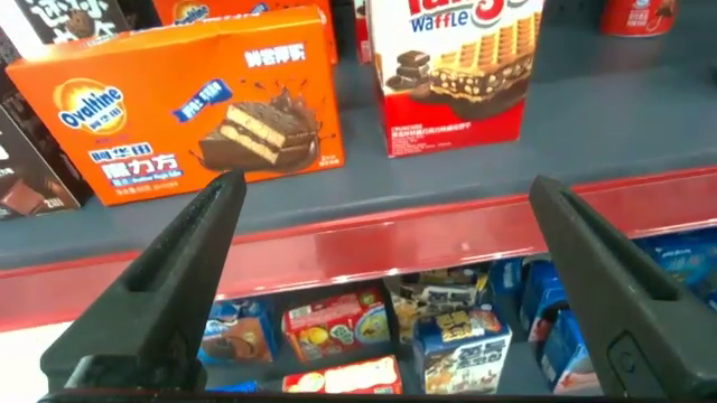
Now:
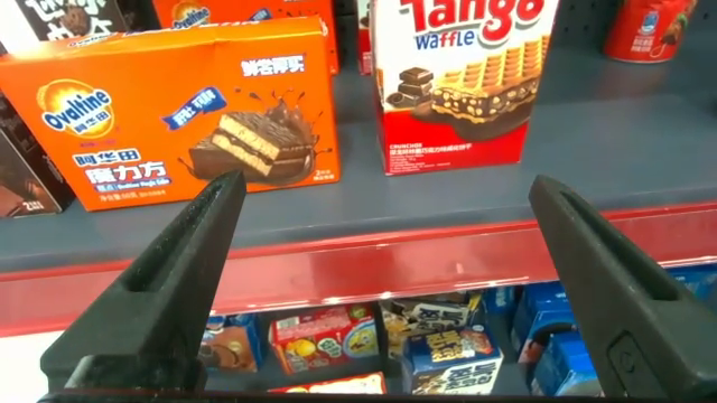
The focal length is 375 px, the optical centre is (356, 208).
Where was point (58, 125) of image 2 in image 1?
[74, 123]
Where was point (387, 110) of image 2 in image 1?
[387, 93]
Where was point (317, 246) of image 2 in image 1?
[324, 228]
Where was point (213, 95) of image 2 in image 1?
[219, 87]
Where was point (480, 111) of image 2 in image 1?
[477, 90]
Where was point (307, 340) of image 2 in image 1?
[320, 328]
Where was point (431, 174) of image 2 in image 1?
[433, 154]
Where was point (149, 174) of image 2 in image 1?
[161, 166]
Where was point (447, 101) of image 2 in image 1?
[445, 81]
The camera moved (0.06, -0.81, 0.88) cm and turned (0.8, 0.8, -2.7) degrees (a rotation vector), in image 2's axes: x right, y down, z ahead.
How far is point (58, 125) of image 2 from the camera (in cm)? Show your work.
Match in image 1: (74, 123)
Lens distortion: small
Without the rotation = (74, 123) rotated by (-0.8, -0.8, 2.7) degrees = (71, 114)
Shift in x = 71 - 58 = 13 px
Pixels from centre = 71 - 356 = -285 px
Depth = (focal length * move right - pixels from centre * move ahead) / shift = (375 * 0.06 - (-285) * 0.88) / 13 = (22.5 - (-250.8)) / 13 = 273.3 / 13 = 21.0 cm
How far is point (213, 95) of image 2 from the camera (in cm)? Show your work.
Match in image 1: (219, 87)
Lens distortion: small
Without the rotation = (219, 87) rotated by (-0.8, -0.8, 2.7) degrees = (219, 86)
Shift in y = 86 - 95 = -9 px, too small to triangulate
Depth by eye: about 20.8 cm
